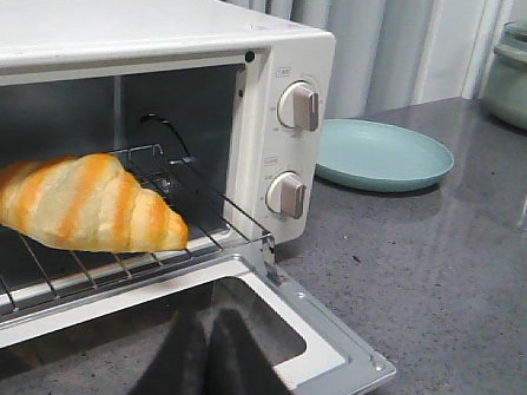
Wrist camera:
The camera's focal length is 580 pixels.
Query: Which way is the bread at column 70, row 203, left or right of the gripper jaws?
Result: left
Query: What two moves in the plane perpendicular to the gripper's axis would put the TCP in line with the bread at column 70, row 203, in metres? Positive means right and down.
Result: [-0.082, 0.064]
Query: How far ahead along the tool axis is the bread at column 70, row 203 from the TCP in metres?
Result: 0.238
